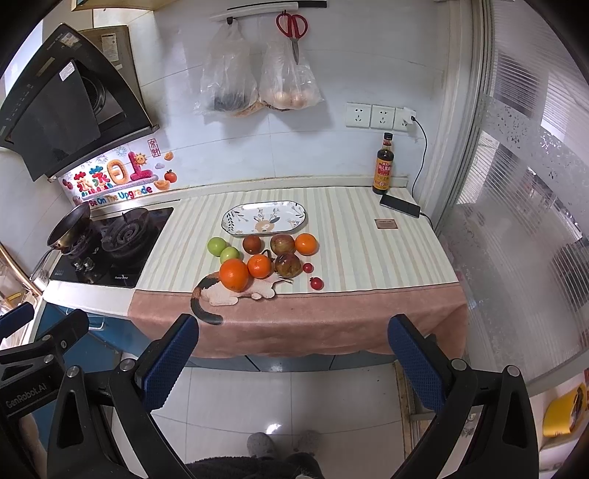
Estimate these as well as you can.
Q1. If the stove located at (110, 247) and the bottle located at (383, 165) traded places, would the stove located at (110, 247) then be on the right or left of the bottle located at (383, 165) in the photo?
A1. right

Q2. Which way should I push the phone located at (399, 204) to get it farther from the fruits located at (264, 258): left or right, from the camera's view?
A2. right

Q3. If the arm adds an item to the left end of the row formed by the phone located at (399, 204) and the stove located at (110, 247), which one does it go next to, the phone located at (399, 204) or the stove located at (110, 247)?
A3. the stove

Q4. Within the frame, could more equal-width items be lined up side by side to the right of the bottle located at (383, 165) than to its left?
A4. no

